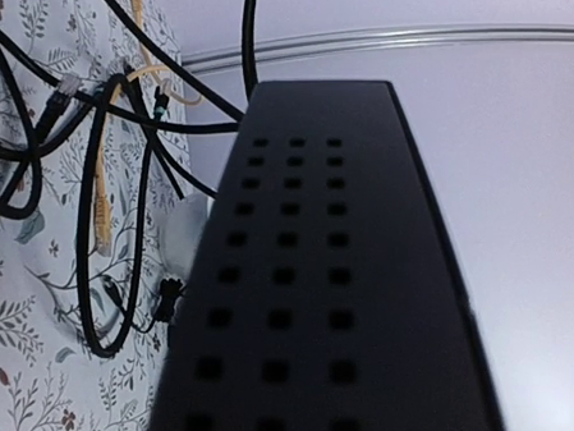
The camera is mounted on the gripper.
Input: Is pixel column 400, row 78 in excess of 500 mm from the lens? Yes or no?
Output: yes
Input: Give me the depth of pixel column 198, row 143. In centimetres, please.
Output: The depth is 73.0 cm.
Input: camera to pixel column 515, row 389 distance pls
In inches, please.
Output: 27.2 in, roughly.
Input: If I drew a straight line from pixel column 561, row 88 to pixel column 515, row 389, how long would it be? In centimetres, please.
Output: Looks like 61.2 cm.
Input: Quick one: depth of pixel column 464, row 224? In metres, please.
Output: 0.727 m or so.
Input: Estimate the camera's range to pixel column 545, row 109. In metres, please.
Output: Looks like 0.746 m.
